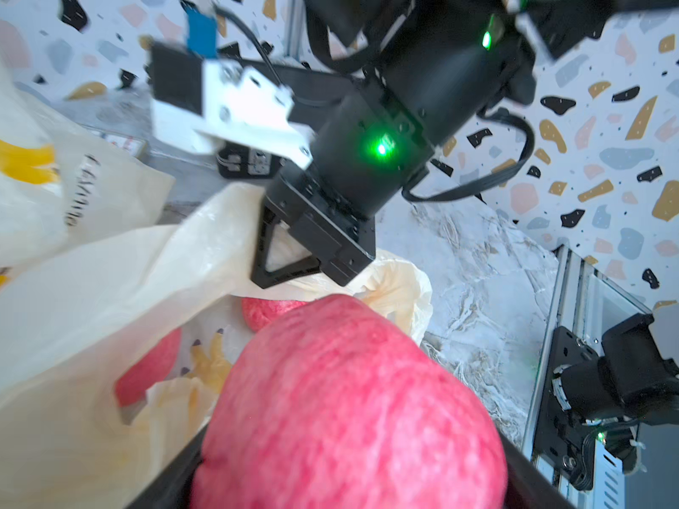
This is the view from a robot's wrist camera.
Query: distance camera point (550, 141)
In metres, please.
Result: Around 0.499 m.
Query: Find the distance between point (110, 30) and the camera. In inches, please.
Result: Around 17.1 in.
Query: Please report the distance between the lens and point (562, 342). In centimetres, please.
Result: Around 41.0 cm.
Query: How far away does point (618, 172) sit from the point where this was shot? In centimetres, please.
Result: Around 46.5 cm.
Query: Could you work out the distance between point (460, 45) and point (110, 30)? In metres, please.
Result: Around 0.541 m.
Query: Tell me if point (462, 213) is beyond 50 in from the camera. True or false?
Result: False.
